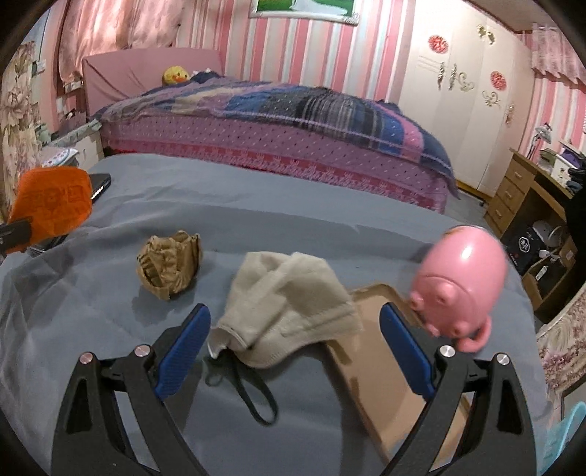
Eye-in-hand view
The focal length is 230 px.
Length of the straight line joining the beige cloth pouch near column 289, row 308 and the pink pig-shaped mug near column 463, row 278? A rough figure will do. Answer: 12 centimetres
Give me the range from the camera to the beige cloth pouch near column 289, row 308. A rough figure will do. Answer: 13 centimetres
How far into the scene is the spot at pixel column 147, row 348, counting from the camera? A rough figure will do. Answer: 7 centimetres
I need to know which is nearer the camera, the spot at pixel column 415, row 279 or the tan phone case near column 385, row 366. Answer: The tan phone case near column 385, row 366
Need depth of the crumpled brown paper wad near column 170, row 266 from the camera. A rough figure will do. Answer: 13 centimetres
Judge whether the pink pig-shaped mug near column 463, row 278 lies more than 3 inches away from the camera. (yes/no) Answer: Yes
